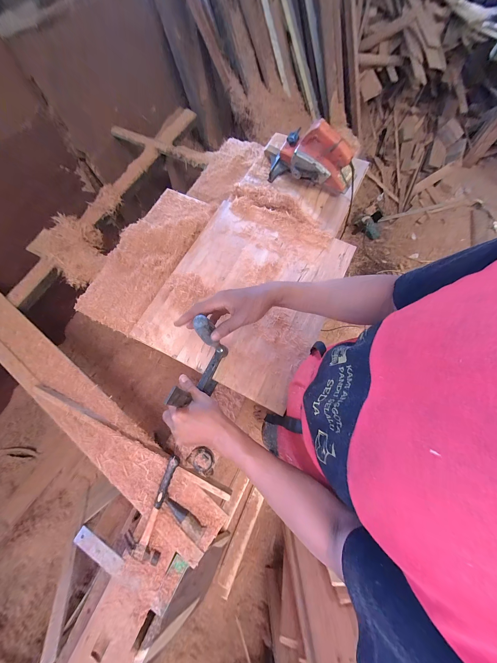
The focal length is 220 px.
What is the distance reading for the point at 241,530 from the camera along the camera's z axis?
3.816 feet

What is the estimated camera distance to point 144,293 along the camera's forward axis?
0.644m

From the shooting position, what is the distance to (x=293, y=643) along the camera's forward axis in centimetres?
74.7

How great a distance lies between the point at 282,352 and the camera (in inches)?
21.62

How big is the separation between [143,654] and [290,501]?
0.706 meters

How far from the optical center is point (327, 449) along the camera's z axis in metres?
0.276

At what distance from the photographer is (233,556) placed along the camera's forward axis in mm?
1115

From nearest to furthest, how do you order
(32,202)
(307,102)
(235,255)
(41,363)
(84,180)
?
(235,255) < (41,363) < (32,202) < (84,180) < (307,102)

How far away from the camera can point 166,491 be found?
611 mm

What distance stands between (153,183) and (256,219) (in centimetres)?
94.2

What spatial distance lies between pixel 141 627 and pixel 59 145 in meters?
1.778

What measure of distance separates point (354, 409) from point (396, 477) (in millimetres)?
79

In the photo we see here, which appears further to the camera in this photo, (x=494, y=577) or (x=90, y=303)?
(x=90, y=303)

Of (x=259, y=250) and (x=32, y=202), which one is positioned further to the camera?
(x=32, y=202)

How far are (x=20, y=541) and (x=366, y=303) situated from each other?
1.730 meters

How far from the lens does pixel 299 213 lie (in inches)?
30.85

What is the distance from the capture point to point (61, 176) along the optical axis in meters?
1.060

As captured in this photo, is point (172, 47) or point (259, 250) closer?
point (259, 250)

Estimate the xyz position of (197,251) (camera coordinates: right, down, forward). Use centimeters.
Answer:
(-15.6, -24.3, 67.7)

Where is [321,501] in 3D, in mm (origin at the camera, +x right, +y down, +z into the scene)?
(104, 244, 319)

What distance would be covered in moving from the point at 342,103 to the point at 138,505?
8.293 ft

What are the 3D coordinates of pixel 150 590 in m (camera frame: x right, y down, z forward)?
(-0.258, 0.685, 0.589)

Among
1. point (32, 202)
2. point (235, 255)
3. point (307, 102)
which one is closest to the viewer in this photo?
point (235, 255)
